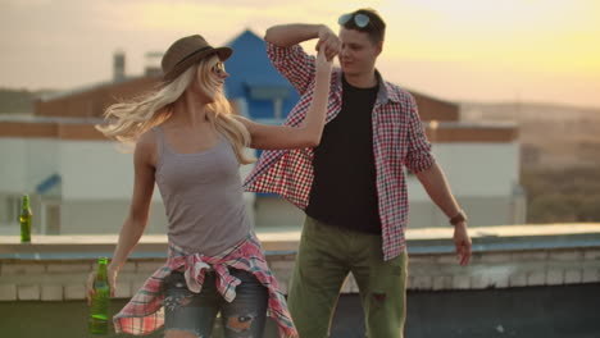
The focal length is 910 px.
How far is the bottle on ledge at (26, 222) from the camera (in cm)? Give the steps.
Endpoints: (25, 194), (25, 243)
Real span ≈ 26.3 cm
Apparent span = 243 - 194 = 49 px
Distance = focal length × real span / apparent span = 910 × 26.3 / 49 = 488.4 cm
